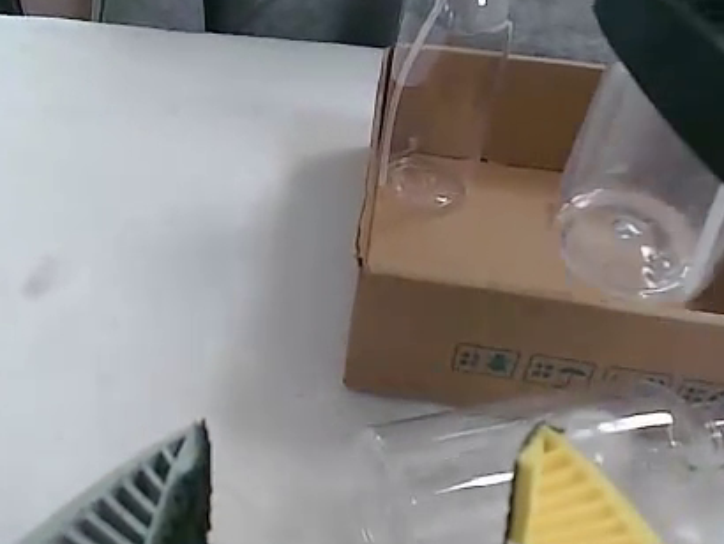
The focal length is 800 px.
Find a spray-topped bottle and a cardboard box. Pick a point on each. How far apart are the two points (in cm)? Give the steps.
Spray-topped bottle: at (460, 0), depth: about 30.1 cm
Cardboard box: at (470, 313), depth: about 25.6 cm
Offset across the image: about 11.6 cm
Depth offset = 30.1 - 25.6 = 4.5 cm
Straight-line distance = sqrt(offset across the image^2 + depth offset^2) = sqrt(11.6^2 + 4.5^2) = 12.4 cm
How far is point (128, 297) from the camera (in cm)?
32.4
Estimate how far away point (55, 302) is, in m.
0.322
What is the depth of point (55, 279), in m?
0.330
